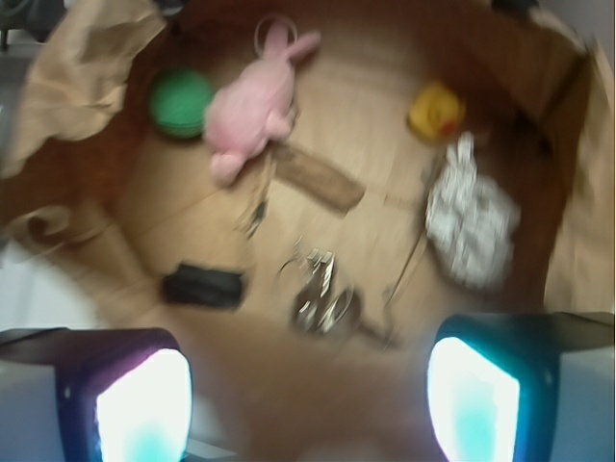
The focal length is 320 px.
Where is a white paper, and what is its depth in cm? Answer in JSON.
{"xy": [471, 225], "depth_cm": 16.6}
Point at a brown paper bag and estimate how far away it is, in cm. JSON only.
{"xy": [68, 68], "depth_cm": 11.7}
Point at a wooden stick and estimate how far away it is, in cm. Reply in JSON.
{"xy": [318, 178], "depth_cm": 19.9}
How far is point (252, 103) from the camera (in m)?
0.173
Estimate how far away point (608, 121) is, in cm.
10.2
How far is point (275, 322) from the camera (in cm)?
20.9
